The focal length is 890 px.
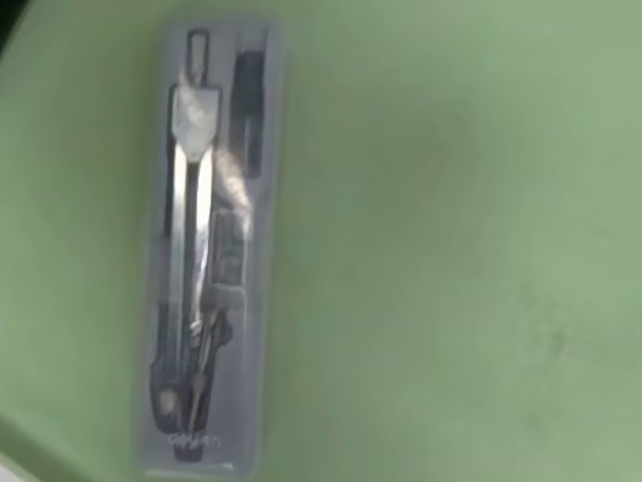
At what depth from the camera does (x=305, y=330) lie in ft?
0.824

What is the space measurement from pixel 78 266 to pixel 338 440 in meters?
0.089

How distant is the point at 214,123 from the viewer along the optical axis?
0.815 feet

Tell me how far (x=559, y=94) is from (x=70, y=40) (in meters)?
0.141

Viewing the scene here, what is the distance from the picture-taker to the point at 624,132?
0.862 ft

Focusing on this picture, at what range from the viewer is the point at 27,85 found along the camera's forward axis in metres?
0.257

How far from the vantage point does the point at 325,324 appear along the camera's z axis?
252 mm

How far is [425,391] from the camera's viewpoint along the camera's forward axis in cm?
25.0

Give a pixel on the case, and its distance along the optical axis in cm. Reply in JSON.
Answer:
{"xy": [207, 256], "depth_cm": 24.6}

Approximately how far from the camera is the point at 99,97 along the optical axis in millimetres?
258

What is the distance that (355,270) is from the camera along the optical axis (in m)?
0.254

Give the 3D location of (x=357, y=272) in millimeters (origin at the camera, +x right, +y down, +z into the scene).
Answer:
(10, 10, 254)

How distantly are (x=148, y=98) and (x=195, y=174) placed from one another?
29mm

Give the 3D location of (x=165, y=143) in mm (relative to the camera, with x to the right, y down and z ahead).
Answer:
(-44, -27, 250)

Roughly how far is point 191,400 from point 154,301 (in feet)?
0.097
